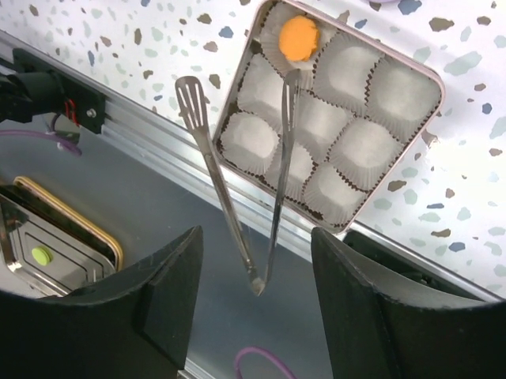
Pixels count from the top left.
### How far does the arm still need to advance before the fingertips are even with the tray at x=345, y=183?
142 millimetres.

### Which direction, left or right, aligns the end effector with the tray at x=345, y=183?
Right.

